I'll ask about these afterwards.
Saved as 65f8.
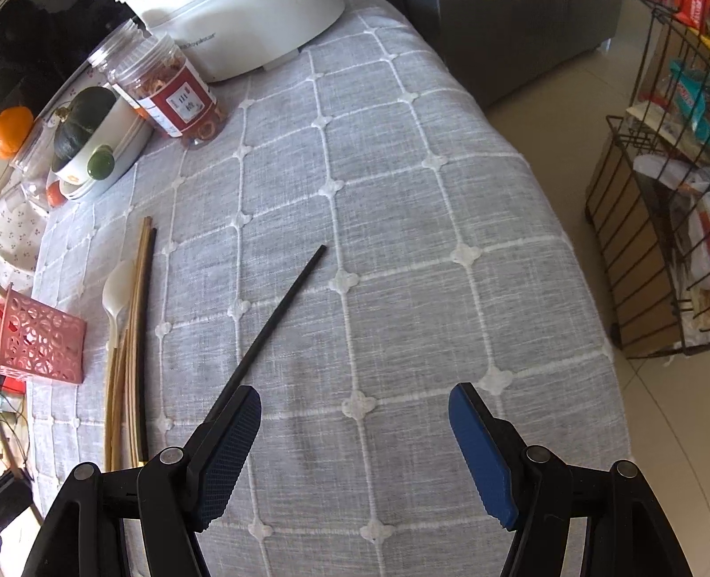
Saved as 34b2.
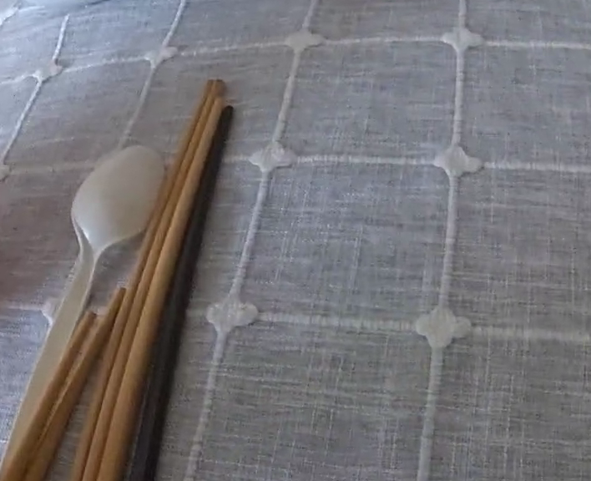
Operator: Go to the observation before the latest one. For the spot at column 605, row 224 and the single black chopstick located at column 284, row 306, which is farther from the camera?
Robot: The spot at column 605, row 224, by depth.
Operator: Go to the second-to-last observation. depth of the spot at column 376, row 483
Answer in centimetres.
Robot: It's 14.7 cm away.
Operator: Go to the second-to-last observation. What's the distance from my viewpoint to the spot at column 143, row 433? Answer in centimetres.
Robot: The depth is 18.5 cm.
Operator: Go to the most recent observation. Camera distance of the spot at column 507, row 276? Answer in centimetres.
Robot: The camera is 19.3 cm from the spot at column 507, row 276.
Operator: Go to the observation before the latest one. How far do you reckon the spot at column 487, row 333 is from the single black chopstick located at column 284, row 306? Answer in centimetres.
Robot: They're about 11.6 cm apart.
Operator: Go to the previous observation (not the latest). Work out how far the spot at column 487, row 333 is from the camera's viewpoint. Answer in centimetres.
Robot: Roughly 15.7 cm from the viewpoint.
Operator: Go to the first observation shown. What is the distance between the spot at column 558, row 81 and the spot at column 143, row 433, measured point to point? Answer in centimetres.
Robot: 98.8 cm
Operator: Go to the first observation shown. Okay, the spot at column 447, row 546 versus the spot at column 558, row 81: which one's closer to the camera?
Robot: The spot at column 447, row 546 is closer.
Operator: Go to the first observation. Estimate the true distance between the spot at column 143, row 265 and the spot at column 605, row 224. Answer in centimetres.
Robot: They're about 56.9 cm apart.
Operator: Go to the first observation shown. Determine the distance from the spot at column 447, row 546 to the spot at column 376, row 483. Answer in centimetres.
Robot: 5.3 cm or so.
